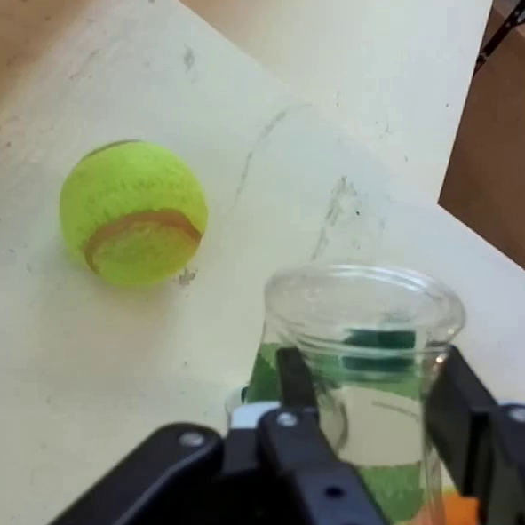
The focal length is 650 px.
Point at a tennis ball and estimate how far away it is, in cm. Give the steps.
Position in the image: (131, 197)
Endpoints: (78, 163), (186, 260)
Span in the image = √((186 − 78)² + (260 − 163)²) = 145 px
Actual span ≈ 5.9 cm
Depth = focal length × actual span ÷ span in the image = 650 × 5.9 ÷ 145 = 26.4 cm
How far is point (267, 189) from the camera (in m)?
0.373
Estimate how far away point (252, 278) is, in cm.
34.8
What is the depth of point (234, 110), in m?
0.379
